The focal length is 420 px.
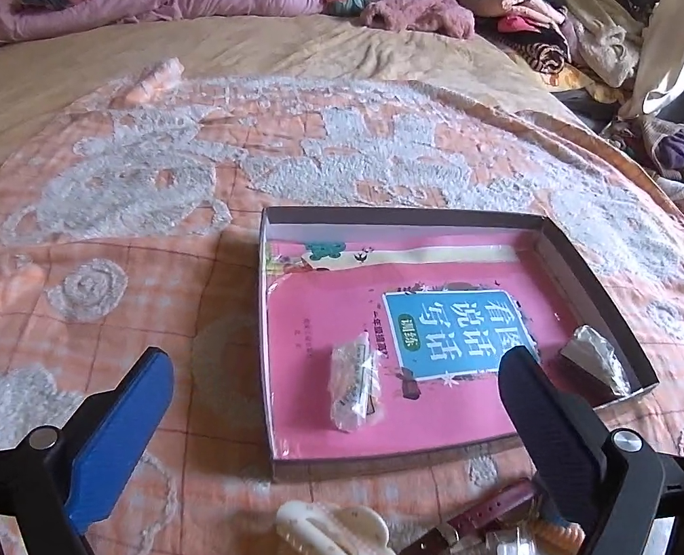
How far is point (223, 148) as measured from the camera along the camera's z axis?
0.491 meters

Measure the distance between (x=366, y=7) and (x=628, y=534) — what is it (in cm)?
152.2

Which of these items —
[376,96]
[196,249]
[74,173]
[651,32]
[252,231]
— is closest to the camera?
[196,249]

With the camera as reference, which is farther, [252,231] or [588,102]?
[588,102]

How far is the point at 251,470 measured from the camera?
230mm

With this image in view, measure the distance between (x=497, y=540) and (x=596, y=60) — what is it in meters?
1.793

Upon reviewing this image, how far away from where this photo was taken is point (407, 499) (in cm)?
23.1

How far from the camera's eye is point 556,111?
2.724ft

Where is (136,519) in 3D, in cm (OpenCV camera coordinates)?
(-11.7, 14.4, 19.3)

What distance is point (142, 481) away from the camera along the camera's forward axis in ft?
0.688

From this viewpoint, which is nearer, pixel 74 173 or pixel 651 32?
pixel 74 173

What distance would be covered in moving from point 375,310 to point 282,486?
6.17 inches

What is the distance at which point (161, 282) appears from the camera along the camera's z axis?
0.323 meters

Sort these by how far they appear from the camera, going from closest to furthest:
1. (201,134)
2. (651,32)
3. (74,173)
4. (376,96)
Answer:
(74,173), (201,134), (376,96), (651,32)

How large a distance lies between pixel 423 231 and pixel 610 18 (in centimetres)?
171.6

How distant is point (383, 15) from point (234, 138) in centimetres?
100.1

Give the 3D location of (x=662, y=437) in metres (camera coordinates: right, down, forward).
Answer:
(0.274, 0.145, 0.262)

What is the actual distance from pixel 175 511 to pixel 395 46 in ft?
3.836

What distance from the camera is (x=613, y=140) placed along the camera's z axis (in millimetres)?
1338

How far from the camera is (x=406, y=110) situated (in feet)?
2.183

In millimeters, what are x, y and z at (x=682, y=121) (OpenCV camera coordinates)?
(1521, -643, 1294)

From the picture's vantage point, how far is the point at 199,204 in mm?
400

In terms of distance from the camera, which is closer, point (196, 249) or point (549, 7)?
point (196, 249)
